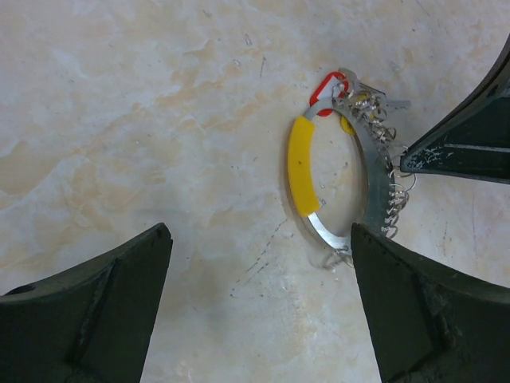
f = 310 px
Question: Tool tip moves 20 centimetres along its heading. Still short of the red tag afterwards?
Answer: No

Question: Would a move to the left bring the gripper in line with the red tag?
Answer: No

